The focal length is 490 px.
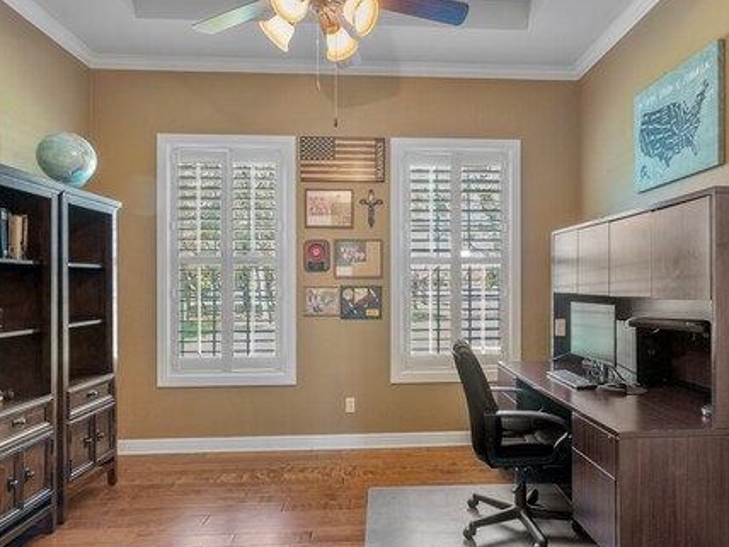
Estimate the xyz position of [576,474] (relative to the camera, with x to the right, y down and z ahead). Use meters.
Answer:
(0.99, 0.94, 2.16)

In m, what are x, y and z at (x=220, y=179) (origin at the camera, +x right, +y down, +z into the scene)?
(-1.12, -0.73, 3.96)

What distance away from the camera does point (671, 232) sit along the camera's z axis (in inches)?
78.2

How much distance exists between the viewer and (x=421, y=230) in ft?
12.9

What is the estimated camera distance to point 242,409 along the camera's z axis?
3898mm

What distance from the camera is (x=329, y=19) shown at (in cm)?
229

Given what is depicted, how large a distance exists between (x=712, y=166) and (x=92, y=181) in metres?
4.16

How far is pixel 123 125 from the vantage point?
3982mm

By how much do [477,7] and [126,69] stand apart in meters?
2.70

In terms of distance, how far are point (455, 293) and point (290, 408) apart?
161cm

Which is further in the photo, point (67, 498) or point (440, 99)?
point (440, 99)

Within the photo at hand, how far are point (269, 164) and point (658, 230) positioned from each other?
2.86 metres

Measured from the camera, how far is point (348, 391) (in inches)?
154

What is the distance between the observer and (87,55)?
3927 mm

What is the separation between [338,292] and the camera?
392cm

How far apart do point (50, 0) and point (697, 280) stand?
13.0 feet

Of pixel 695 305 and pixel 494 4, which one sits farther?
pixel 494 4

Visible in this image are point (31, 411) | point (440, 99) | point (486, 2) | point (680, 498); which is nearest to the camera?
point (680, 498)

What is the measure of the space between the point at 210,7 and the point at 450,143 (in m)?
1.94

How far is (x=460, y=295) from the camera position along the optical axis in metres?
3.94

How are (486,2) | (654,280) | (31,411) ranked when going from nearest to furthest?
1. (654,280)
2. (31,411)
3. (486,2)

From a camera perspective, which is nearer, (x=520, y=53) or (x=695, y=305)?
(x=695, y=305)

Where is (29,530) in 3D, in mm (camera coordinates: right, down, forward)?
(-1813, 1409, 2759)
